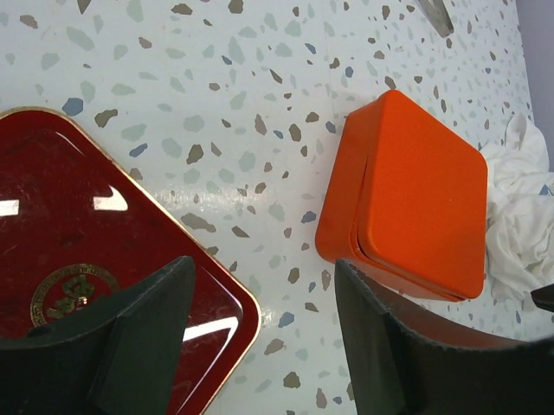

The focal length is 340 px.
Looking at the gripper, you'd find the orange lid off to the right in this shot.
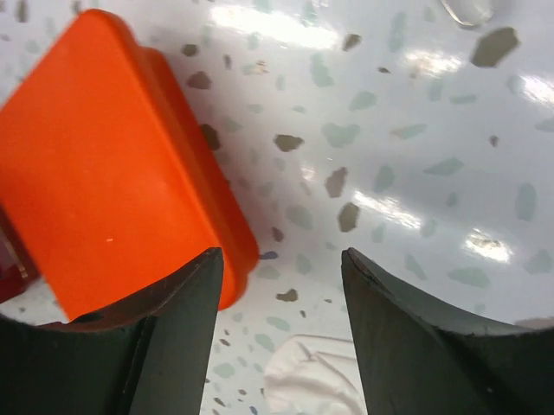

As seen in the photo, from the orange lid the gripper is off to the right.
